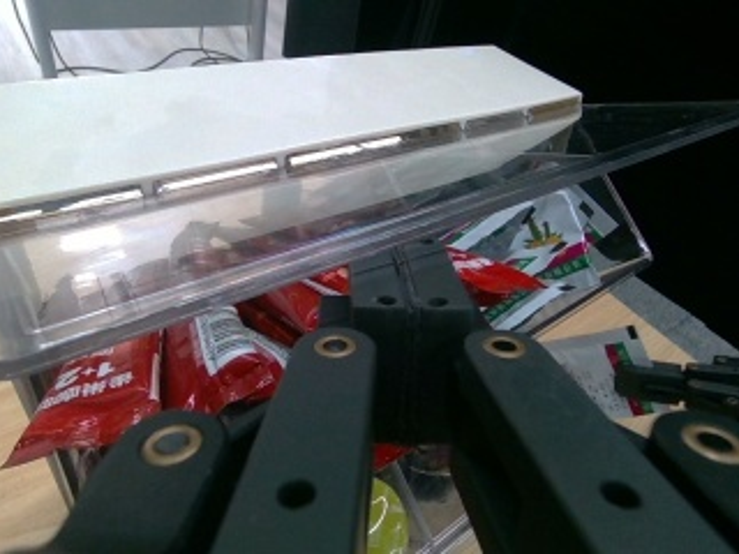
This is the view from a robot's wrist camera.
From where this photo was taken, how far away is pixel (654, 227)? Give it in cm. roughly 153.8 cm
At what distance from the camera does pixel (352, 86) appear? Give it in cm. roughly 21.1 cm
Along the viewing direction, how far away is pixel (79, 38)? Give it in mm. roughly 2116 mm
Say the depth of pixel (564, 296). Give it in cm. roughly 22.3 cm
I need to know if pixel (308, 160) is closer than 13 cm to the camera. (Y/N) N
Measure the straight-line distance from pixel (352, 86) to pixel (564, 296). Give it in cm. roughly 12.9 cm
